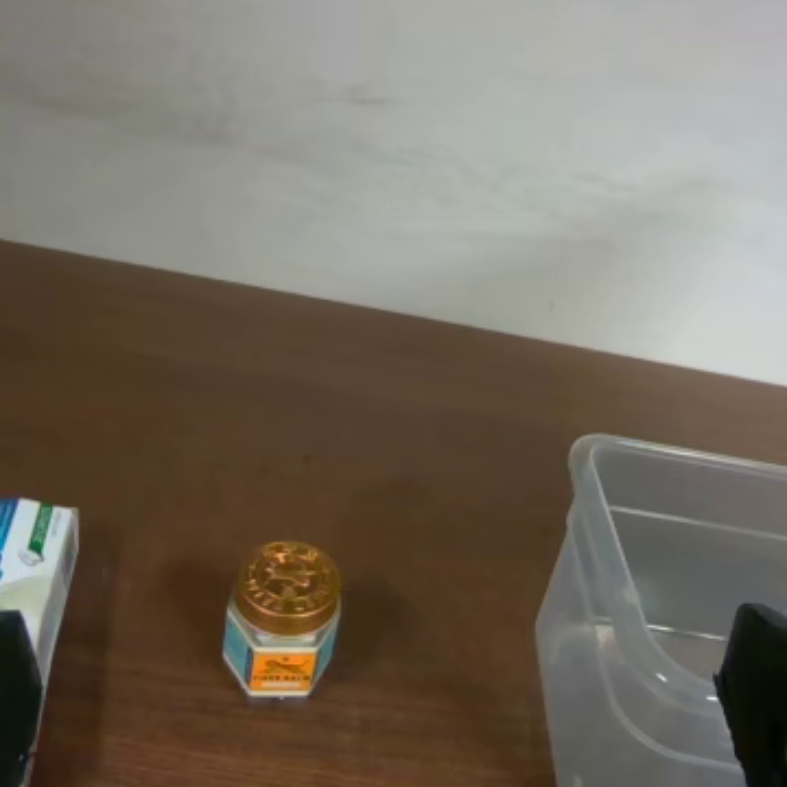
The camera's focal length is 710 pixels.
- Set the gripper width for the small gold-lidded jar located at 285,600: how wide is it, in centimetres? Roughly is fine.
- Probably around 4 centimetres.
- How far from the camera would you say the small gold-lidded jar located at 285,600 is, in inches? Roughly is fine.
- I'd say 10 inches.
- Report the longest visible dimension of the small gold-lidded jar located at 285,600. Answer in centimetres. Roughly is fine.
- That's around 6 centimetres.
